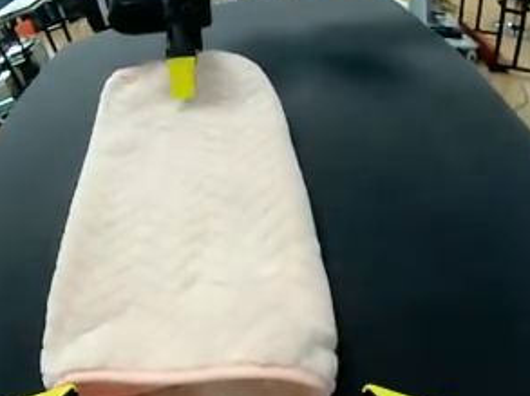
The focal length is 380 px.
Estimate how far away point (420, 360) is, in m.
0.19
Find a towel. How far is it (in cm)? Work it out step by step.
Location: (190, 254)
Edge pixels: (56, 263), (314, 231)
Size in pixels = sqrt((314 - 56)^2 + (263 - 231)^2) = 260 px
True size ≈ 16.7 cm
Depth = focal length * true size / size in pixels = 380 * 16.7 / 260 = 24.4 cm
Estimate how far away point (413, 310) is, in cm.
21.3
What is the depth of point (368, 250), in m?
0.25
